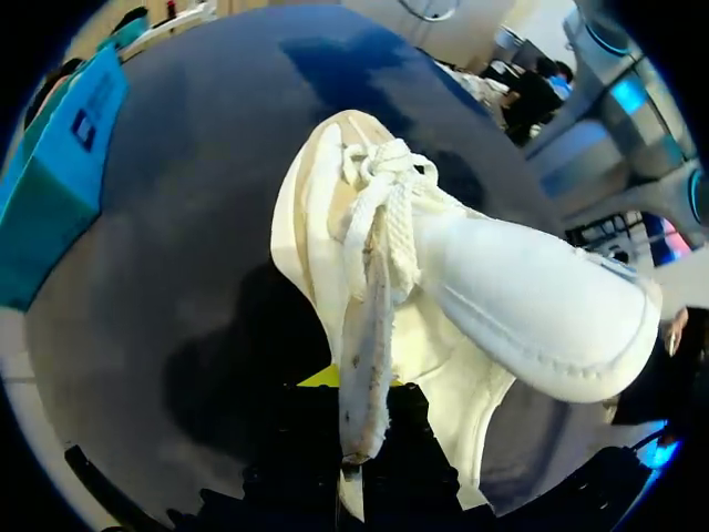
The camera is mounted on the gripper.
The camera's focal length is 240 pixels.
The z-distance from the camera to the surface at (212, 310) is 16.3 cm.
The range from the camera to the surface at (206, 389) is 14.7 cm.
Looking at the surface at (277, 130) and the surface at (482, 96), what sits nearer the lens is the surface at (277, 130).
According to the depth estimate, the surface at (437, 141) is 26.0 cm from the camera.
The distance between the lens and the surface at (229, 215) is 18.3 cm.
